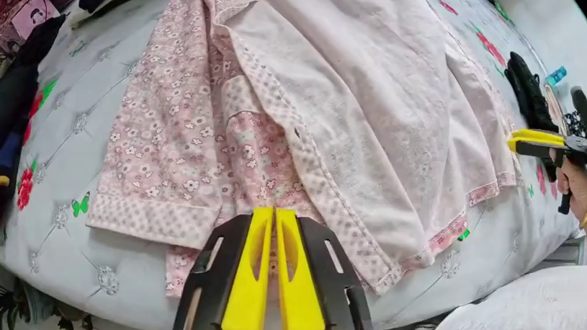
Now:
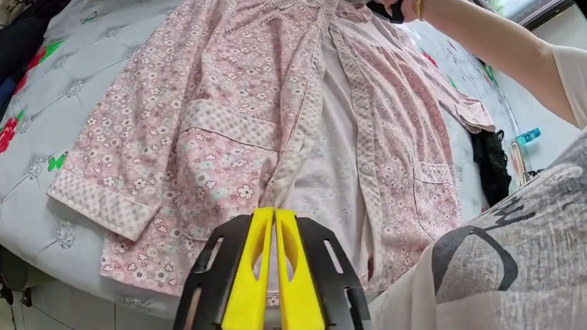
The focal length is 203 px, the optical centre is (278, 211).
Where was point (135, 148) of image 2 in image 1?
[173, 149]
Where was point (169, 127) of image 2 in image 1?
[206, 116]
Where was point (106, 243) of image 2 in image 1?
[167, 260]
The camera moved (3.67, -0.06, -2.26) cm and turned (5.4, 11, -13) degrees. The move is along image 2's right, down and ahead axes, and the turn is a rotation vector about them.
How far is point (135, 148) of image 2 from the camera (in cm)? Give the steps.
In image 1: (173, 149)
Lens distortion: too large to triangulate
Depth by eye ≈ 17.7 cm
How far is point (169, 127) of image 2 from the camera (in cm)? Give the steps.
In image 1: (206, 116)
Lens distortion: too large to triangulate
Depth by eye ≈ 18.6 cm
